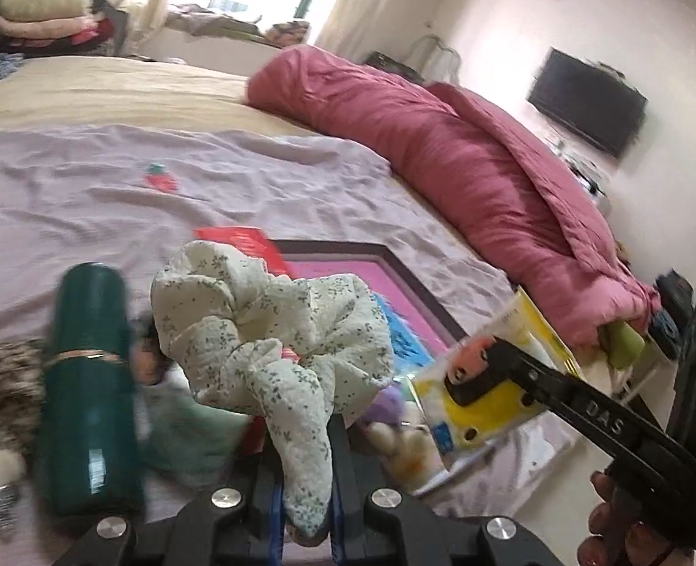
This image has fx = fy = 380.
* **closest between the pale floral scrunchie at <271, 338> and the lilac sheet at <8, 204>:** The pale floral scrunchie.
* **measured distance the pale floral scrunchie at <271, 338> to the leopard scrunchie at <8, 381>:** 18 centimetres.
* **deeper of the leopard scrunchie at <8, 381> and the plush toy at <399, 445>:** The plush toy.
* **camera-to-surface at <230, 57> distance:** 250 centimetres.
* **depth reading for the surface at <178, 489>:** 20 centimetres.
